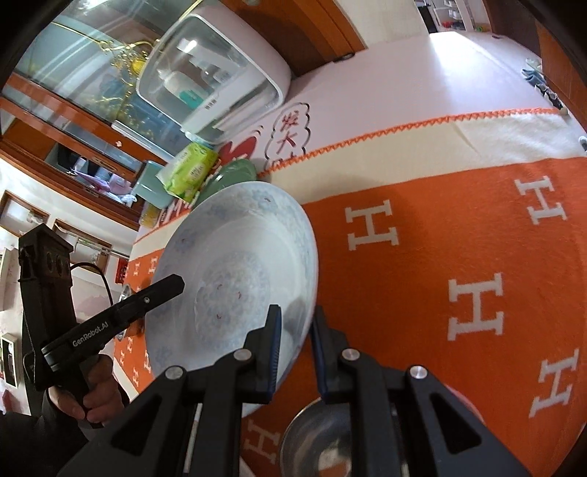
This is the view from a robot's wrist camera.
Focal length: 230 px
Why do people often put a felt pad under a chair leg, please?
It helps to keep the floor from being scratched and makes the chair quieter to move.
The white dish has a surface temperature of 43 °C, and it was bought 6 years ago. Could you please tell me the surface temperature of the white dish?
43 °C
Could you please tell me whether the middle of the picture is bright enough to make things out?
Yes, the middle of the picture is well lit and easy to make out.
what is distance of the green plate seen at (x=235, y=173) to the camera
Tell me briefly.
It's roughly 34.7 cm from the lens.
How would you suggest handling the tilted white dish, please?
Please keep a steady, gentle grip on its rim and set it down slowly so that it doesn't chip.
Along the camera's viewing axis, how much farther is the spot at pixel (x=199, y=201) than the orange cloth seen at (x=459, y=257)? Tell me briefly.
Roughly 24.7 cm.
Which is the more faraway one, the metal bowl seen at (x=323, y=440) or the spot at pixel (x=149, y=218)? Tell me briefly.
The more distant is the spot at pixel (x=149, y=218).
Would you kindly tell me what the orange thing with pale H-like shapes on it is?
A patterned cloth covering
